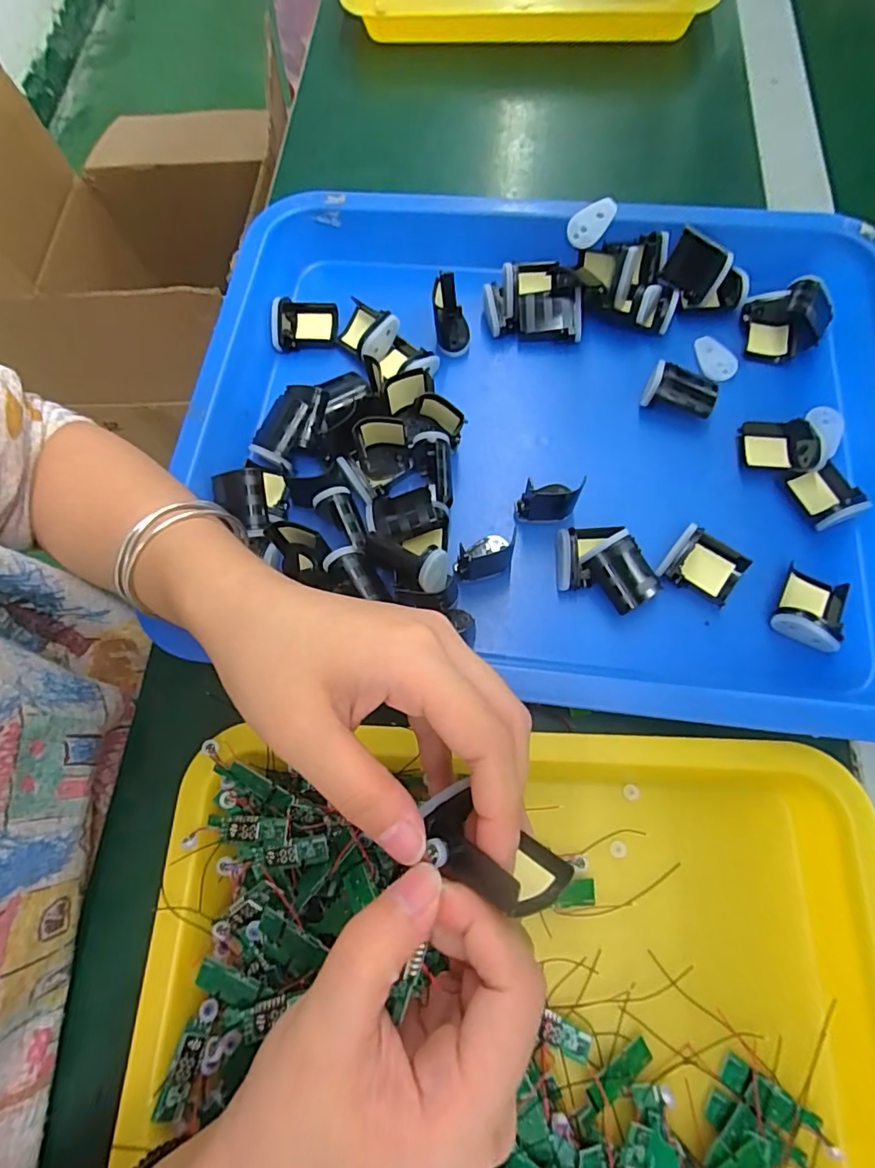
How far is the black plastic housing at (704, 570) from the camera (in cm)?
30.6
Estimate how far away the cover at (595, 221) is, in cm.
35.8
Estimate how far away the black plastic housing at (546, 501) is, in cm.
32.0
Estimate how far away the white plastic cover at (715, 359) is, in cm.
35.6
